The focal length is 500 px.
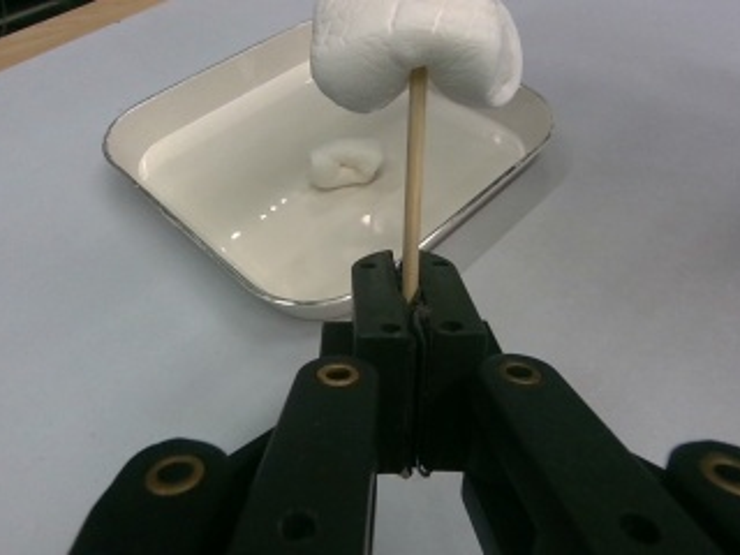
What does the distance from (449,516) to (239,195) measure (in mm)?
146

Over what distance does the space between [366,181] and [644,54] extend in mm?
175

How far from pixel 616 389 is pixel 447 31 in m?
0.118

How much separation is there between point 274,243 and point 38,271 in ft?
0.305

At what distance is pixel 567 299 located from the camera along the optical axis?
0.174 m

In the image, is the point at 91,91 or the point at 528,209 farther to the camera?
the point at 91,91

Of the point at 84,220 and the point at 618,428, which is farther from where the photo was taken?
the point at 84,220

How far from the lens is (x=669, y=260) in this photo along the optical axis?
0.184 metres

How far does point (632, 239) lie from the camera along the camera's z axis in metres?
0.190

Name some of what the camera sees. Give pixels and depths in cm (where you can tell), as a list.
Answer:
- white marshmallow (417, 47): 9.1 cm
- white enamel tray (197, 243)
- thin wooden skewer (412, 174)

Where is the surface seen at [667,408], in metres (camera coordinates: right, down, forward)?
(0.087, 0.038, 0.150)

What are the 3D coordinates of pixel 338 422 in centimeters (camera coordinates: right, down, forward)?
(-0.4, 1.8, 6.2)

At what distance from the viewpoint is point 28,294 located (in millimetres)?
183

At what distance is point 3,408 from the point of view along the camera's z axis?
155 mm

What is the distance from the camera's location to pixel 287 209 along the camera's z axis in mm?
204

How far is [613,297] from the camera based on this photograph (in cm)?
17.5

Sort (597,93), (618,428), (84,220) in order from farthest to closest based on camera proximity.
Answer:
(597,93), (84,220), (618,428)

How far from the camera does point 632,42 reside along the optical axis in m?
0.275
